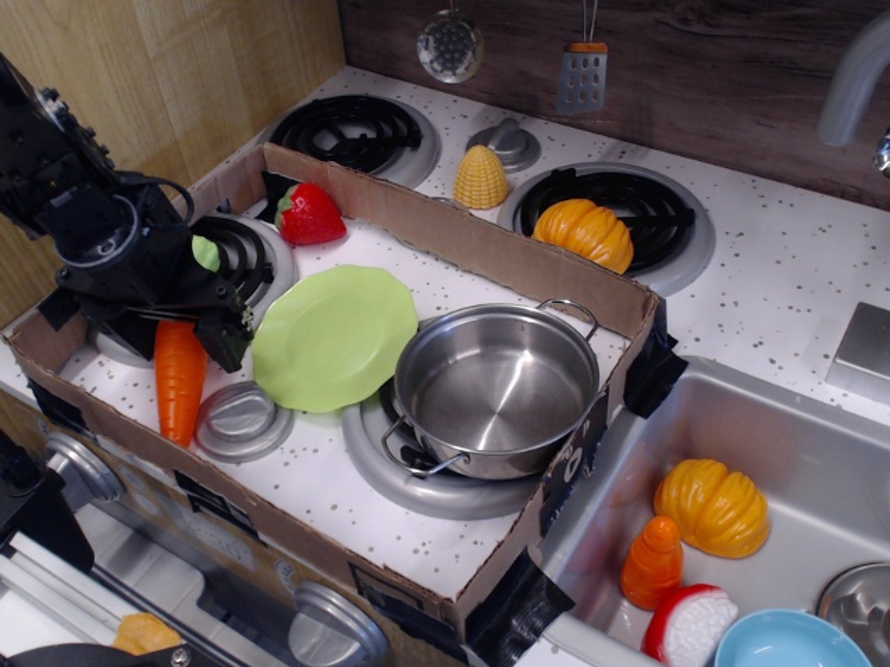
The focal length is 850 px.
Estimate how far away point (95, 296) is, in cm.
43.8
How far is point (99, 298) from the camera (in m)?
0.439
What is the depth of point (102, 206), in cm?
36.5
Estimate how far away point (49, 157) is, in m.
0.363
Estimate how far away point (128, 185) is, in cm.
39.7
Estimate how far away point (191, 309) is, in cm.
43.1
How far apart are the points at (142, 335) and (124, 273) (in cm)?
8.7
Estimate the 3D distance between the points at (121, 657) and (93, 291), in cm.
21.4
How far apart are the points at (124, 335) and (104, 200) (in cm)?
11.1
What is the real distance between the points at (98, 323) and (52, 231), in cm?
9.1
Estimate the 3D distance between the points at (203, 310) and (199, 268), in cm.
2.1
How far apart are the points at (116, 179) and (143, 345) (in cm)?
12.9
